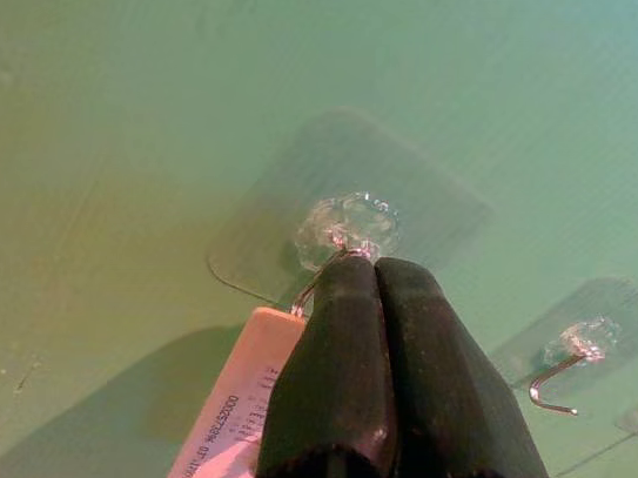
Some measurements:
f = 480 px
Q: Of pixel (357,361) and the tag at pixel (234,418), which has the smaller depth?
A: Pixel (357,361) is nearer.
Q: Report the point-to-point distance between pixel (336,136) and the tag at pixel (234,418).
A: About 8 cm apart.
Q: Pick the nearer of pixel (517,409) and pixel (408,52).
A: Pixel (517,409) sits closer.
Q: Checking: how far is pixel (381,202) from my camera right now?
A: Somewhere near 11 cm.
